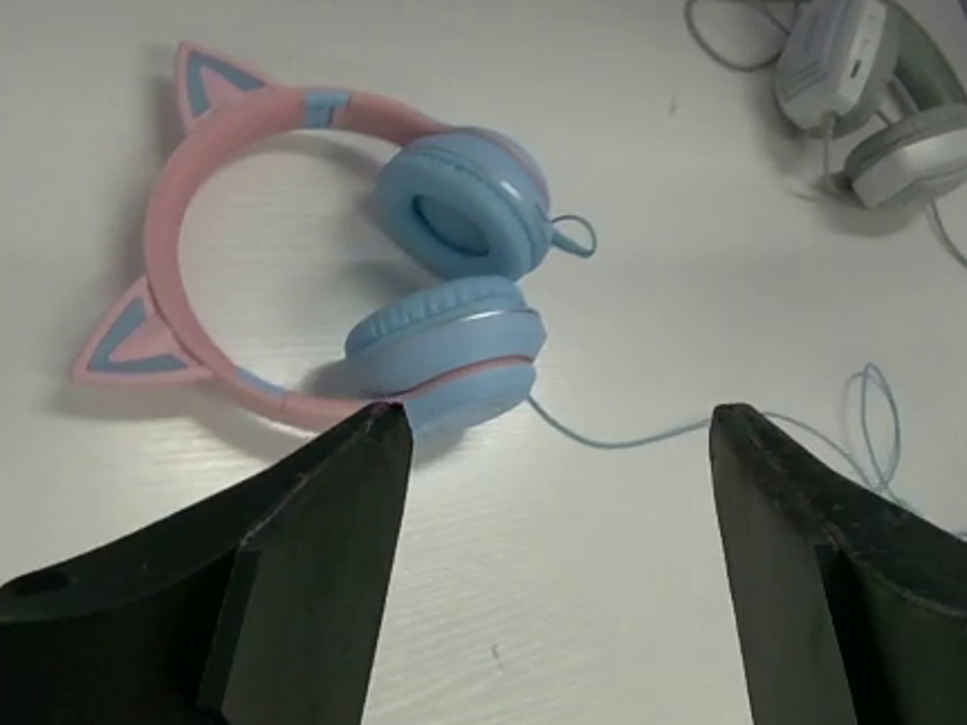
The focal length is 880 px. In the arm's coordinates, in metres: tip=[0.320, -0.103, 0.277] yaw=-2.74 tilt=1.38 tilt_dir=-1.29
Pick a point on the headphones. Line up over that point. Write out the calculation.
Headphones: pixel (438, 254)
Going straight down, the gripper lands at: (241, 615)
Offset right in the image ≈ 0.063 m
Offset up in the image ≈ 0.176 m
Image right, in the arm's axes = (cos(yaw), sin(yaw)) = (cos(-2.74), sin(-2.74)) = (-0.920, -0.391)
Image up, in the arm's axes = (-sin(yaw), cos(yaw)) = (0.391, -0.920)
Move = offset right × image right + offset up × image up = 0.063 × (-0.920, -0.391) + 0.176 × (0.391, -0.920) = (0.011, -0.187) m
Target = tip + move = (0.320, -0.103) + (0.011, -0.187) = (0.331, -0.290) m
Length of the move = √(0.011² + (-0.187)²) = 0.187 m
Lined up before moving (within 0.02 m)? 0.187 ≥ 0.02, so no
